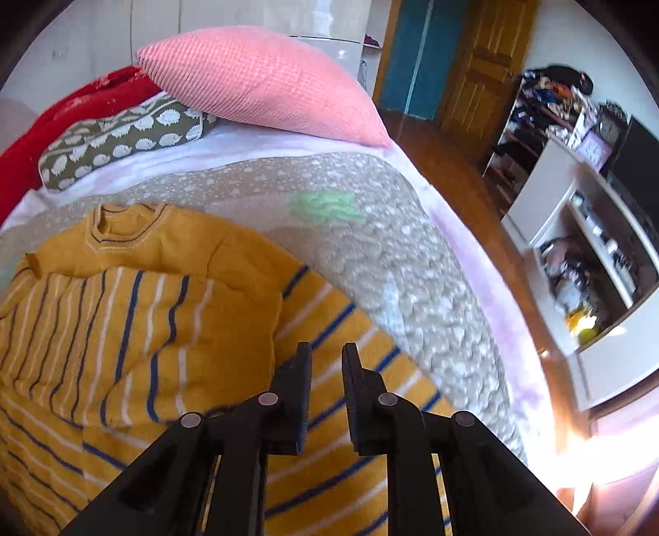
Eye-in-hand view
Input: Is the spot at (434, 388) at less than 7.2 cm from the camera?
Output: No
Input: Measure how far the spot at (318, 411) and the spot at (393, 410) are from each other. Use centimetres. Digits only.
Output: 8.0
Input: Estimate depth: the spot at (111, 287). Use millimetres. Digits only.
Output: 143
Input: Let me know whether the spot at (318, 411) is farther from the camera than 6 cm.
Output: Yes
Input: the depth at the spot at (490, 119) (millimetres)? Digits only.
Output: 1455
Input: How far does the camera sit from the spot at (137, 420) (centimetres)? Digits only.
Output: 10.3
